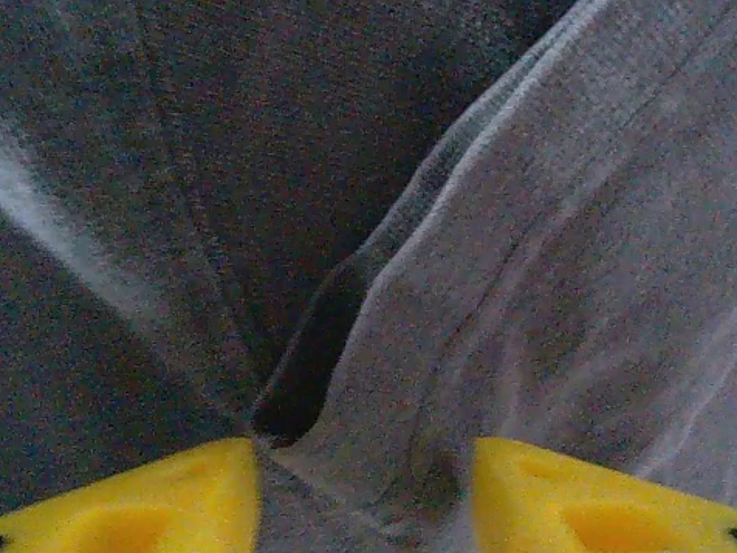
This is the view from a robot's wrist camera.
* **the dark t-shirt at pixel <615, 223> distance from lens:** 4.0 in
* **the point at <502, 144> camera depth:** 3.5 in
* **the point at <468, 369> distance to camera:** 4.1 in
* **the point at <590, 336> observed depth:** 4.3 in
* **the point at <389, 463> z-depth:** 4.3 in
